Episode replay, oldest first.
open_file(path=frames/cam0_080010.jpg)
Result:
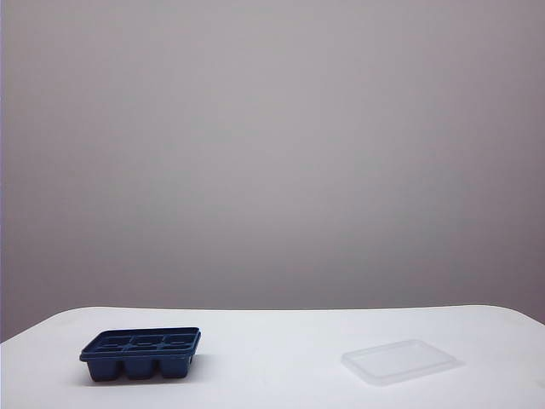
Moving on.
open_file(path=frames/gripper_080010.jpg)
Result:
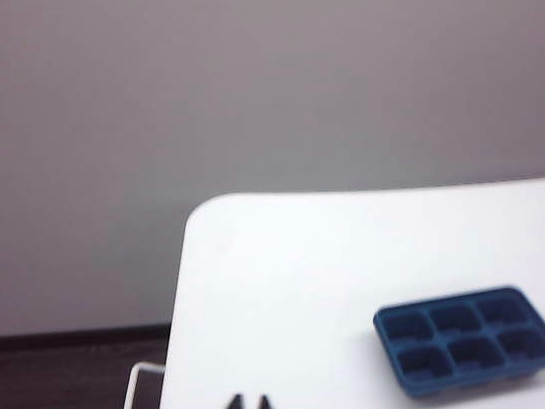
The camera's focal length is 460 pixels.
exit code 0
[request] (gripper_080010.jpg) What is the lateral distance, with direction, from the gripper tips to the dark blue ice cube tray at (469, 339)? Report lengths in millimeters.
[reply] Right by 124 mm.
